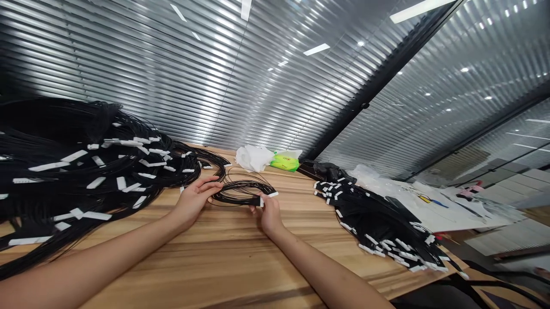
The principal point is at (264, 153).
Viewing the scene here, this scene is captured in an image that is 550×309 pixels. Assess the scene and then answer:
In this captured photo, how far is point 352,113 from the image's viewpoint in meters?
0.610

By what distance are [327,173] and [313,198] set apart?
253 mm

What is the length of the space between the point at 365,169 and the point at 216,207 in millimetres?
926

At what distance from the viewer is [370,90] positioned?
0.556 meters

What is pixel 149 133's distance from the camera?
286 mm

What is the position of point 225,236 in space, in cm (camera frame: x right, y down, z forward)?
(-7.8, 22.2, 27.3)

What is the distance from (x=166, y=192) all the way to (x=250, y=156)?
29.2cm

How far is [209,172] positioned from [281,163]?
30.6cm

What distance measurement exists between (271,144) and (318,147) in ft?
17.895

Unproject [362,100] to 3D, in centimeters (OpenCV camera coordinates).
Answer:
(42.1, -30.3, 57.7)

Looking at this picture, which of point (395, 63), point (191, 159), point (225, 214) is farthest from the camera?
point (395, 63)

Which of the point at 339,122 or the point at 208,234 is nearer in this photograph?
the point at 208,234

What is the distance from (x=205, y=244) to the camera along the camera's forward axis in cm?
24.9

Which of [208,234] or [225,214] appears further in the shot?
[225,214]

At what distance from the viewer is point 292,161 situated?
627 mm

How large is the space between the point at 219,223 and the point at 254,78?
9.489 feet

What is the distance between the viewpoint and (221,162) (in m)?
0.495

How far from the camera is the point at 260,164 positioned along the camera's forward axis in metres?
0.518

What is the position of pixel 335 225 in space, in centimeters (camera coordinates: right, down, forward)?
(21.8, 29.1, 41.3)

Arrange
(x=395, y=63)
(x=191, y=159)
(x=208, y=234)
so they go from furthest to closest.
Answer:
(x=395, y=63)
(x=191, y=159)
(x=208, y=234)

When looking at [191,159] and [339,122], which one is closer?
[191,159]

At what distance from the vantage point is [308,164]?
662mm

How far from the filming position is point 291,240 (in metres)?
0.269
